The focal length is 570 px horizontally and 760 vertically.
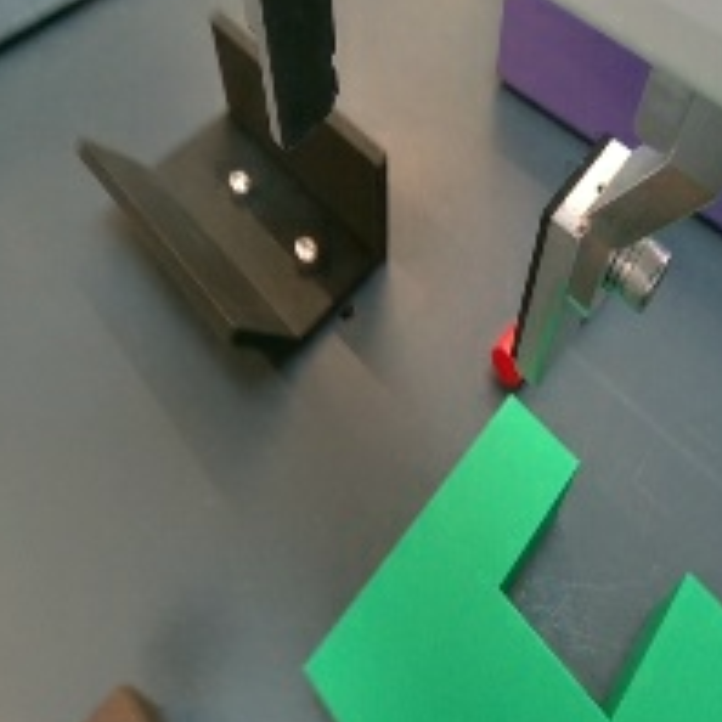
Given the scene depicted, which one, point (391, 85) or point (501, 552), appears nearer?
point (501, 552)

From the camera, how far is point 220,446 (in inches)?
9.30

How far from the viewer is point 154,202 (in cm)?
26.4

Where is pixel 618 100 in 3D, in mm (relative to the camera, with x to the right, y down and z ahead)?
(129, -98, 277)

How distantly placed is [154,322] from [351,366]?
0.094 m

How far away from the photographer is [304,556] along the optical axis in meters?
0.215

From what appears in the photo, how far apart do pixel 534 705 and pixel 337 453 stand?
102 millimetres

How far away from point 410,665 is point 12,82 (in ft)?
1.151

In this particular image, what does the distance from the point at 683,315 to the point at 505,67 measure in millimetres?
144

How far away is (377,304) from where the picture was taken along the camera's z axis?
0.264m

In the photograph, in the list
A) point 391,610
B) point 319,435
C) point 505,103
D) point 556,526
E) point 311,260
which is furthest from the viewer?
point 505,103

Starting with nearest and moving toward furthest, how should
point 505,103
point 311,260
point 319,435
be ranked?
point 319,435
point 311,260
point 505,103

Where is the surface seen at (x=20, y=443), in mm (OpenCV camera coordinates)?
(-142, 26, 242)

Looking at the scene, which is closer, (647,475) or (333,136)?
(647,475)

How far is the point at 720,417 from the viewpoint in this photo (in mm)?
231

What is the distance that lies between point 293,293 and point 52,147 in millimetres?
169

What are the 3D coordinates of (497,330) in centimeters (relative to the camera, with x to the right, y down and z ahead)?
(6.2, -1.1, 25.5)

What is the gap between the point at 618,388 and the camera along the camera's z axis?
239mm

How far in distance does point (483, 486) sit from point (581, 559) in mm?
50

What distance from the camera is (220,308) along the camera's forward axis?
0.715 feet

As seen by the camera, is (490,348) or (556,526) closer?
(556,526)

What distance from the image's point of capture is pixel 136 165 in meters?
0.288

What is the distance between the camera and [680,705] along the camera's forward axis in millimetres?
160
